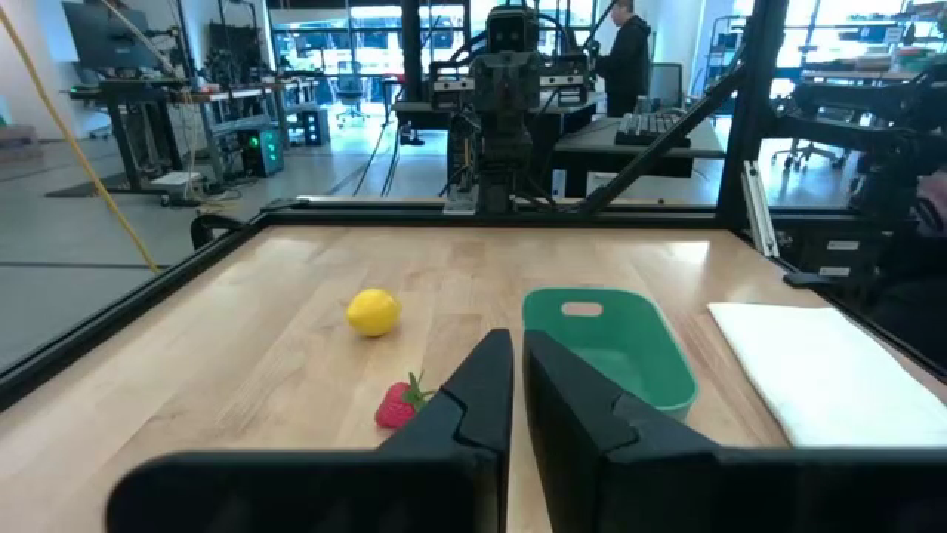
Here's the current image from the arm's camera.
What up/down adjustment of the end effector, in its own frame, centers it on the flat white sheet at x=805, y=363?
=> You'd move 15 cm down.
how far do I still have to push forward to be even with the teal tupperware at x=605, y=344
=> Estimated 25 cm.
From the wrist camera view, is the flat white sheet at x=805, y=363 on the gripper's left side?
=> no
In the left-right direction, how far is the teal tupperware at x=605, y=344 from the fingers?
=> Probably 9 cm to the right.
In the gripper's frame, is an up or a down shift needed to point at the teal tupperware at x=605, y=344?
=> It's down in the gripper's frame.
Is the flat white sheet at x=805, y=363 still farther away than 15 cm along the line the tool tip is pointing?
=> yes
